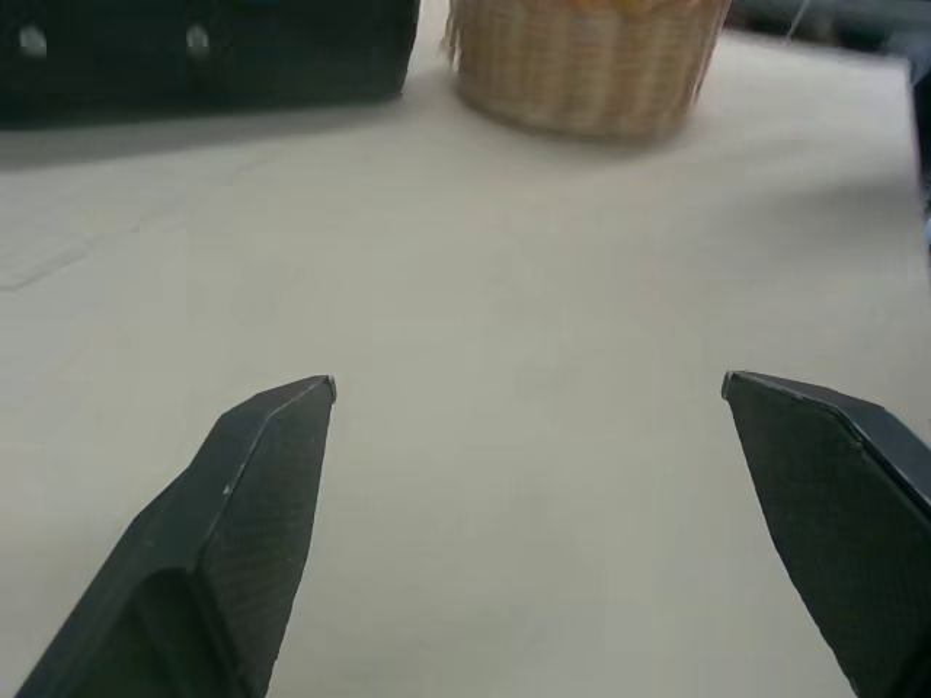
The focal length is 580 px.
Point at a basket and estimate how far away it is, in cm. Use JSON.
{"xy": [589, 74], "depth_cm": 39.5}
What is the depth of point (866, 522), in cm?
6.7
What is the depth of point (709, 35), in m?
0.39
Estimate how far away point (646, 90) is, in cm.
40.1
